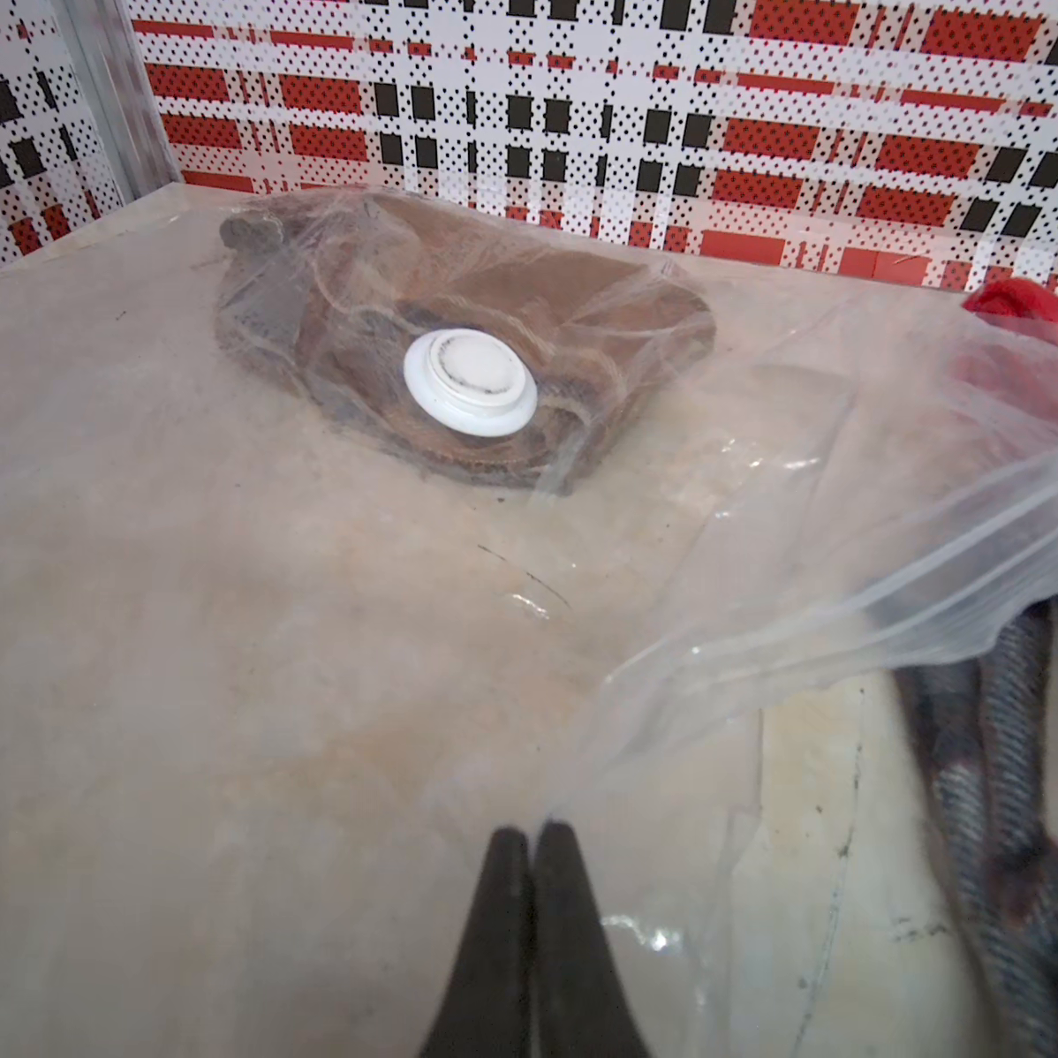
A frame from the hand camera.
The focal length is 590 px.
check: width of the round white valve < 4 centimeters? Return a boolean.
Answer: False
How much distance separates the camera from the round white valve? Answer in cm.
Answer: Roughly 24.2 centimeters from the viewpoint.
